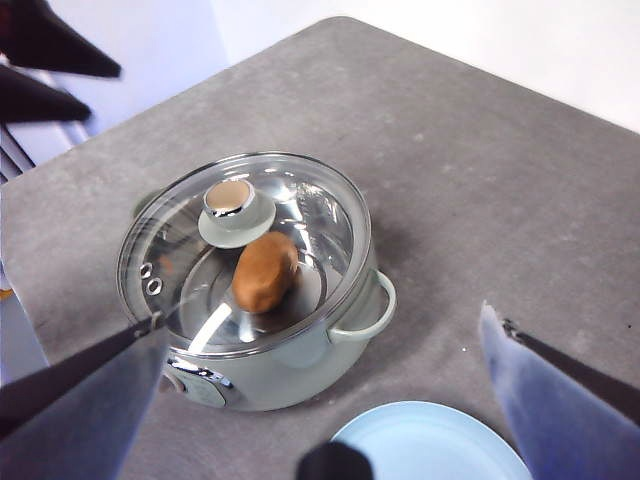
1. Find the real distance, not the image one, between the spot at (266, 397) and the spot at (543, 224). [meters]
About 0.382 metres.
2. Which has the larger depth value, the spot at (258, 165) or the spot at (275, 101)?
The spot at (275, 101).
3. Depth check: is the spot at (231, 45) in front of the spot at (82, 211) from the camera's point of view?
No.
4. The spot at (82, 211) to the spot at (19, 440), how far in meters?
About 0.686 metres.
